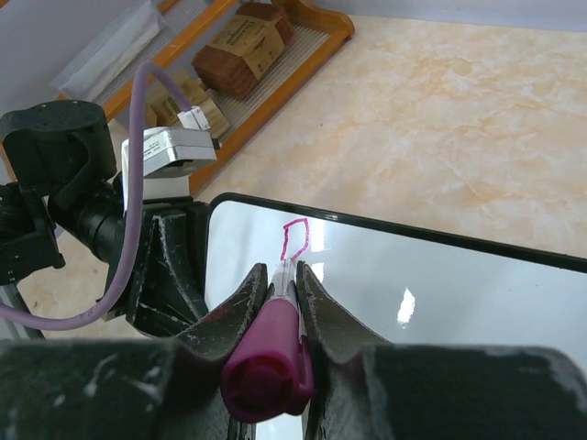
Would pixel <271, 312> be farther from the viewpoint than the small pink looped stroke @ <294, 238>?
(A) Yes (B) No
B
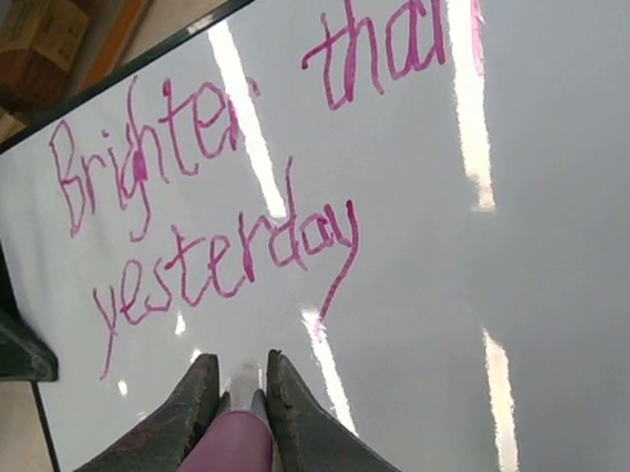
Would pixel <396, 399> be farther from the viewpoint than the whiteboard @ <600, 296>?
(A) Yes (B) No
A
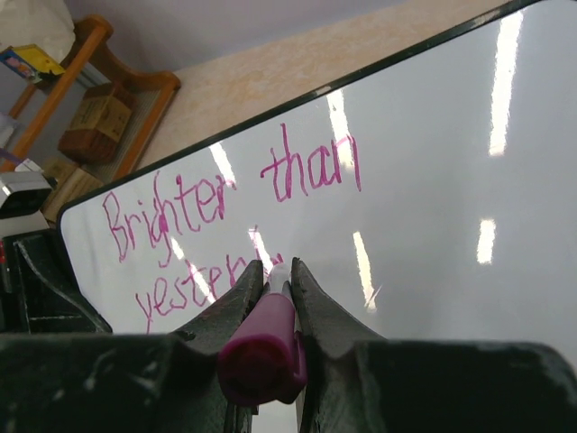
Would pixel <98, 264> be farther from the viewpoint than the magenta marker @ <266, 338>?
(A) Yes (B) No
A
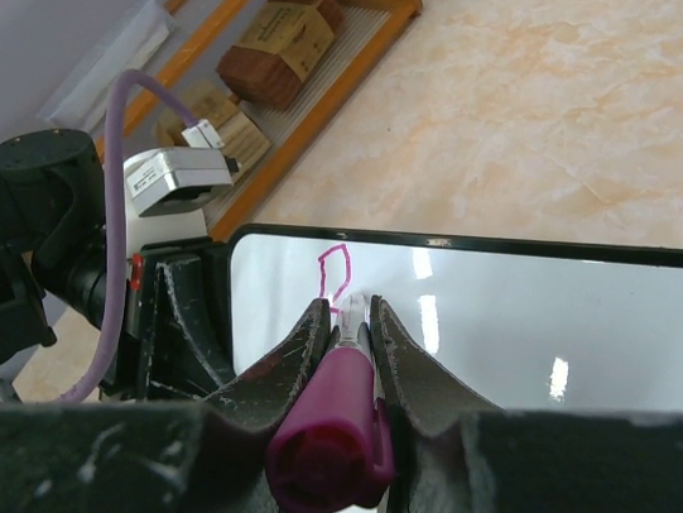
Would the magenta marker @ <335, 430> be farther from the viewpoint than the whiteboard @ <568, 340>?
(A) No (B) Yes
A
